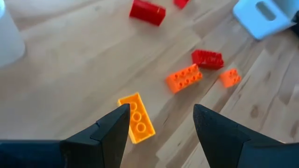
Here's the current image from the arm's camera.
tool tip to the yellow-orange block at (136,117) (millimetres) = 117
